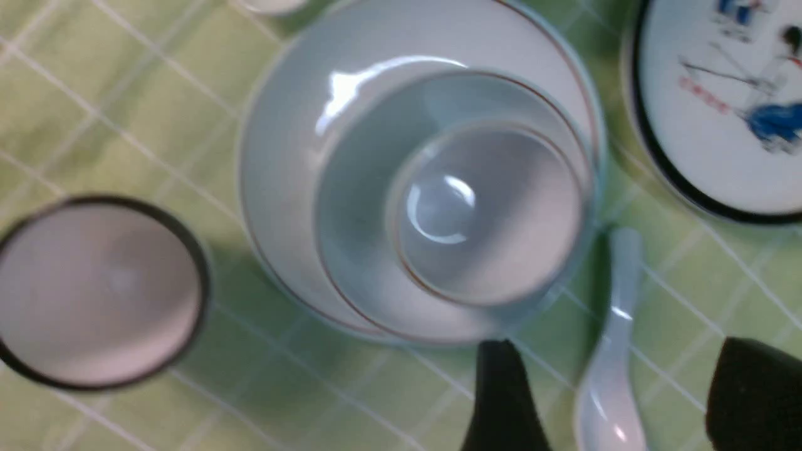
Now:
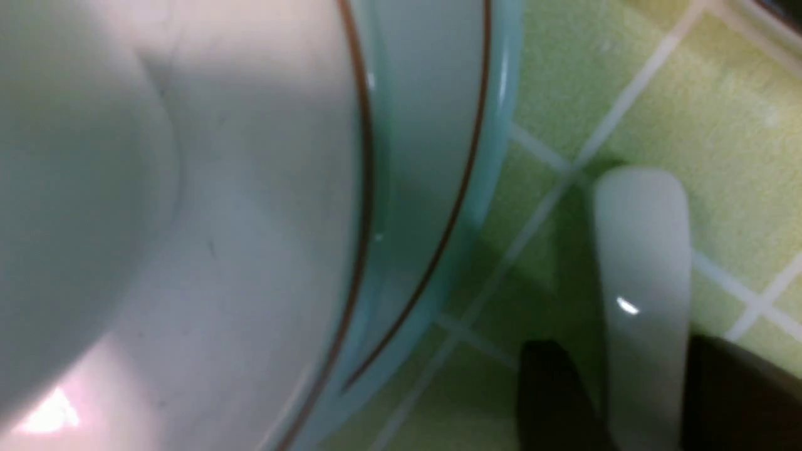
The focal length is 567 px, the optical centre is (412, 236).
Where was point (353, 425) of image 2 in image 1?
[523, 325]
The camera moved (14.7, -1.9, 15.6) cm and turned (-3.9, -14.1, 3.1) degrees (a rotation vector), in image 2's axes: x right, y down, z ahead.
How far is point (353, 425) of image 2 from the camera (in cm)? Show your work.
Same point in image 1: (523, 325)
Lens distortion: small
Corrected for the turn = (523, 325) rotated by (3.9, 14.1, -3.1) degrees = (681, 281)
Disparity in x = 681 - 353 = 328 px
Pixels from centre = 681 - 412 = 269 px
Depth = (focal length * move right - pixels from centre * move ahead) / disparity = (567 * 14.7 - 269 * 15.6) / 328 = (8334.9 - 4196.4) / 328 = 4138.5 / 328 = 12.6 cm
